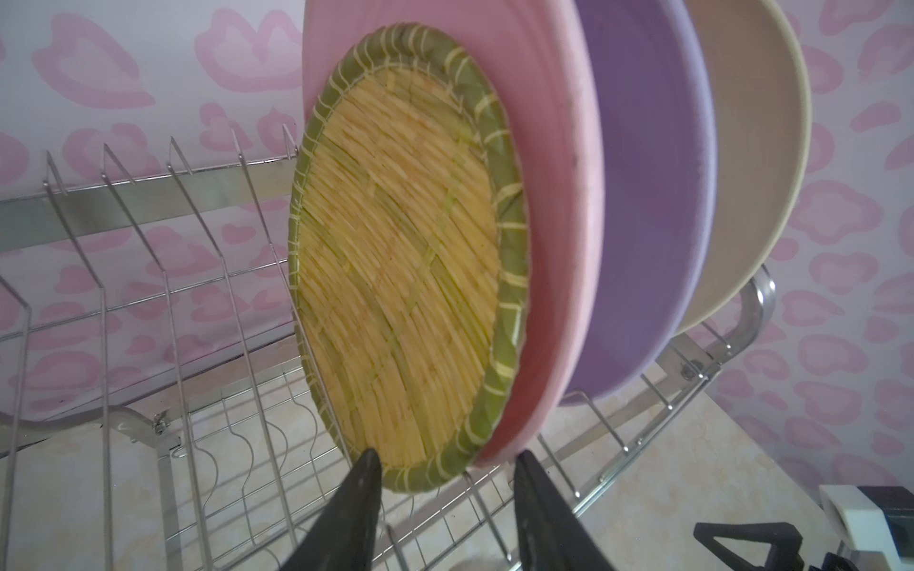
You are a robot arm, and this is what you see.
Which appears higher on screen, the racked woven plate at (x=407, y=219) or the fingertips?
In the picture, the racked woven plate at (x=407, y=219) appears higher than the fingertips.
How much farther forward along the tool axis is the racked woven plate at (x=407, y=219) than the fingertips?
That'd be 0.064m.
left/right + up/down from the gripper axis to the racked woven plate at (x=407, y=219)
It's 0.016m to the left and 0.052m up in the gripper's frame.
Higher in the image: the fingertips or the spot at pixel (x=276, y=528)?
The fingertips are higher in the image.
